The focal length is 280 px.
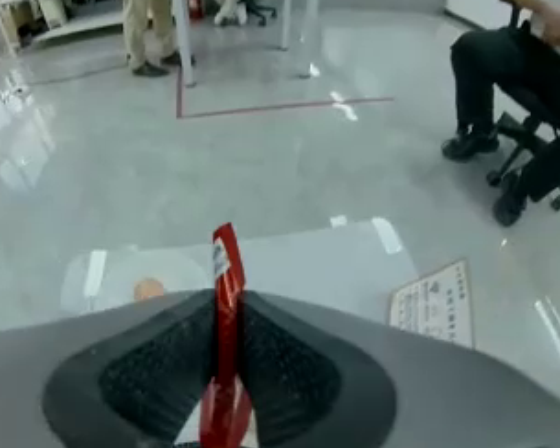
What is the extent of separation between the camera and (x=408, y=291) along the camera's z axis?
1.219ft

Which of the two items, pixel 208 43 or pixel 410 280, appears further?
pixel 208 43

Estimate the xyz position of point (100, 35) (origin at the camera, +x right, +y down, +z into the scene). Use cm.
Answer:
(-189.3, -193.8, 209.1)

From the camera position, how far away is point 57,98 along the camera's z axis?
4.464 ft

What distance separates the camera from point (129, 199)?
3.209ft

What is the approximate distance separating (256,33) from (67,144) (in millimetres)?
1875

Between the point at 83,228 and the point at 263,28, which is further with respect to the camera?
the point at 263,28

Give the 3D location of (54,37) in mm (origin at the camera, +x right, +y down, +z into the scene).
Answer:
(-2692, -2126, 2132)

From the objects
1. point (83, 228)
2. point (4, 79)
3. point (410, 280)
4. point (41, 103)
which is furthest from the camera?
point (4, 79)

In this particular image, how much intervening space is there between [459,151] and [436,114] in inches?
15.58

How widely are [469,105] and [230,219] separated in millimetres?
1077

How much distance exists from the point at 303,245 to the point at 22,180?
4.427ft

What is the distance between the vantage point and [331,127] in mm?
1314

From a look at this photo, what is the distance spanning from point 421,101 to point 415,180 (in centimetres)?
73.0

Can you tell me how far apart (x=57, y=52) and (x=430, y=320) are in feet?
10.950

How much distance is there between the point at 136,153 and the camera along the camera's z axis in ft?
3.696

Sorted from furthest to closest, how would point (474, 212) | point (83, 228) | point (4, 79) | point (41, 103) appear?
1. point (4, 79)
2. point (41, 103)
3. point (474, 212)
4. point (83, 228)

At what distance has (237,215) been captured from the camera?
0.986m

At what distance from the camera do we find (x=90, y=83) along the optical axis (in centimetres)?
148.0

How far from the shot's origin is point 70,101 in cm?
134.2

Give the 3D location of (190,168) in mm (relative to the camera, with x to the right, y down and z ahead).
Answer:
(-375, -227, 1098)

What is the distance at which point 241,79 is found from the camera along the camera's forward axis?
155.2cm

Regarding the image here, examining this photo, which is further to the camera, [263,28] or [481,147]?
[263,28]
